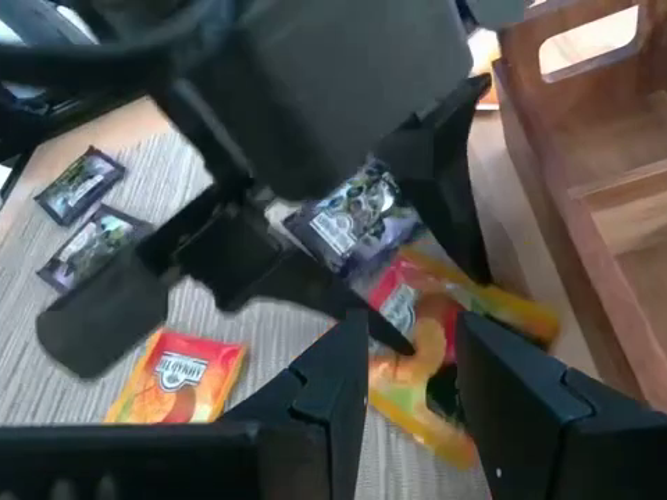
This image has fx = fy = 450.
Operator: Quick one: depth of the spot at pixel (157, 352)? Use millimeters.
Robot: about 237 mm
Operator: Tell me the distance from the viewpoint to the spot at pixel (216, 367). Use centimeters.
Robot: about 21 cm
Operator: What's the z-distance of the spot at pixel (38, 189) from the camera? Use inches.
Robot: about 17 in
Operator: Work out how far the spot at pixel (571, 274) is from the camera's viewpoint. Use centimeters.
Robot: about 15 cm
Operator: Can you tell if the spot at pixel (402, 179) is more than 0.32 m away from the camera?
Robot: no
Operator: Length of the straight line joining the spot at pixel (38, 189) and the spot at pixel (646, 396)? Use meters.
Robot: about 0.48 m
